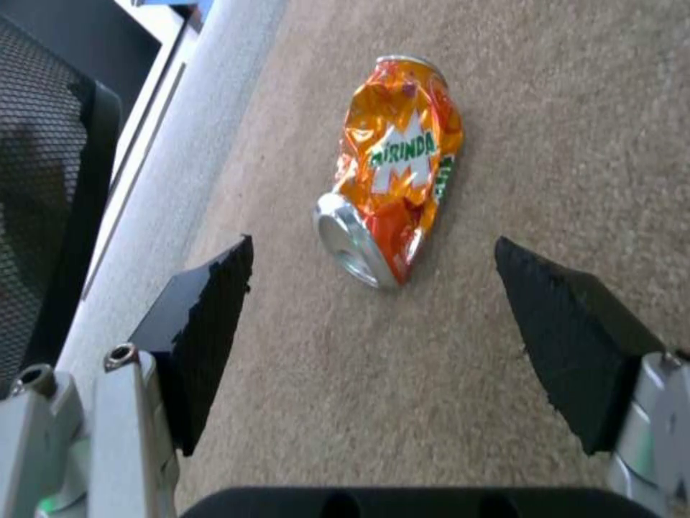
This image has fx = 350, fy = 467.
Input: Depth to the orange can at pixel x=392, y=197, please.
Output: About 0.210 metres.
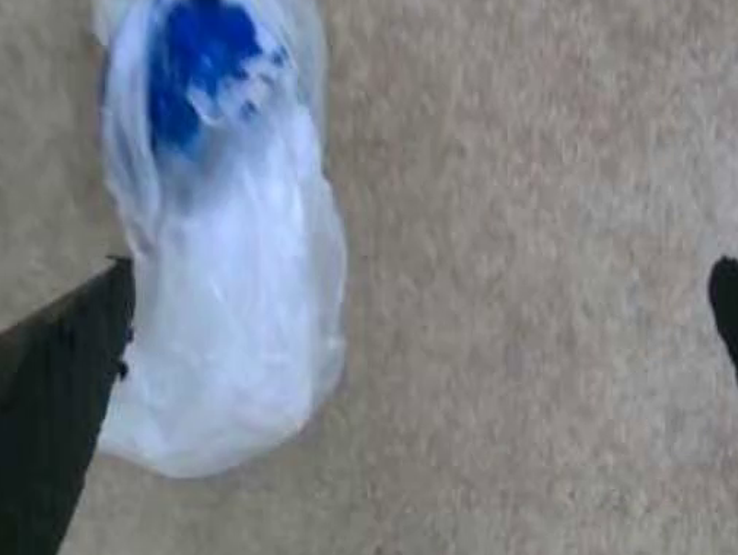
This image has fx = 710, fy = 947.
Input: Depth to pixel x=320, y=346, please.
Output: About 0.235 metres.
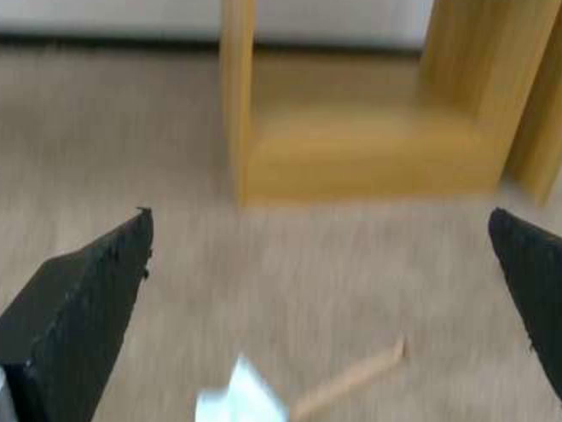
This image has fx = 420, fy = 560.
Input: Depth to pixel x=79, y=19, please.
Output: About 1.143 metres.
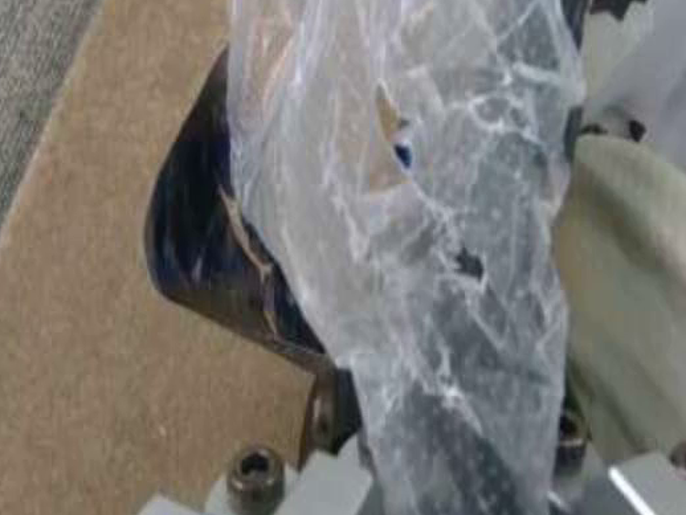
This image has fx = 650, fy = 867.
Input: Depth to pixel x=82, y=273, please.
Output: About 0.481 metres.
